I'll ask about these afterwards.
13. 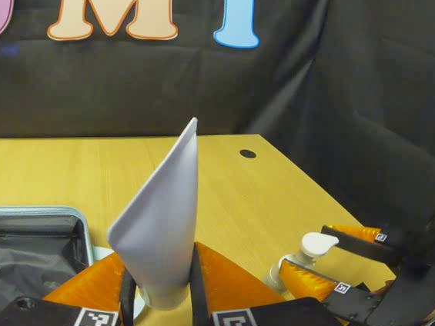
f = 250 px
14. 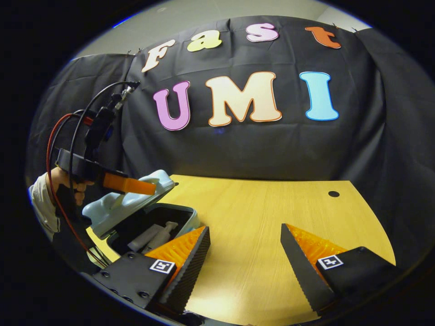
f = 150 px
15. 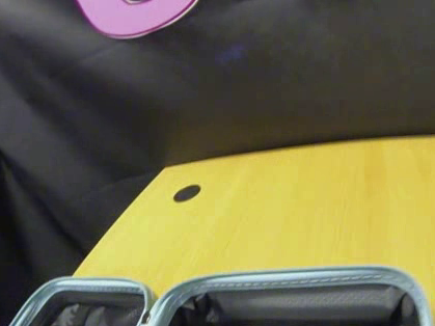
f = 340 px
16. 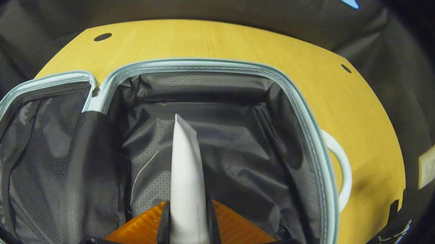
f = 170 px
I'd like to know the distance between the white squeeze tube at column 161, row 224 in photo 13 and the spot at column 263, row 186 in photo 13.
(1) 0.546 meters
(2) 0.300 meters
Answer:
1
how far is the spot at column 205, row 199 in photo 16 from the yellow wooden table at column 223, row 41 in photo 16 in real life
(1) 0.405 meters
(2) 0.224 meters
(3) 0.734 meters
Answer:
1
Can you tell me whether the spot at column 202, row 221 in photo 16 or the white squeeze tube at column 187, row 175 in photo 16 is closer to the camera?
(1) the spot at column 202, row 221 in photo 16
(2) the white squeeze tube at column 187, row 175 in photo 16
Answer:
1
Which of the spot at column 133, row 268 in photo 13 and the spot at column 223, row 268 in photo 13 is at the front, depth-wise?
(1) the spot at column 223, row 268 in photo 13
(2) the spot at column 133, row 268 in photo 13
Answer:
2
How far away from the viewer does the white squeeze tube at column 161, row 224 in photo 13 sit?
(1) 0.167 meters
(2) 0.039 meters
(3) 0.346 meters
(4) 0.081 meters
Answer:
4
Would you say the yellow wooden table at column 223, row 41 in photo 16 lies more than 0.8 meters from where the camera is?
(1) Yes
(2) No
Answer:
2
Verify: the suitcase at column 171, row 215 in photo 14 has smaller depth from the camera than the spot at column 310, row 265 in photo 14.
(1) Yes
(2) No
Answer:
2
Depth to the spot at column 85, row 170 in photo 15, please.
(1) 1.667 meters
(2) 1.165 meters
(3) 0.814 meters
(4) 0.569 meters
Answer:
3
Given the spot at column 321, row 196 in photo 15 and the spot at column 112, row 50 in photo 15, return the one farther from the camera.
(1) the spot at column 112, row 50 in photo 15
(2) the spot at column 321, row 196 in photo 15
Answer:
1
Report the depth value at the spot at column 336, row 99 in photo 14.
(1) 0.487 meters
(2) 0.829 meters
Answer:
1
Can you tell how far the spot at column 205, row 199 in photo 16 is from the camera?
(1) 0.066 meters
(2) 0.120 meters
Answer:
2
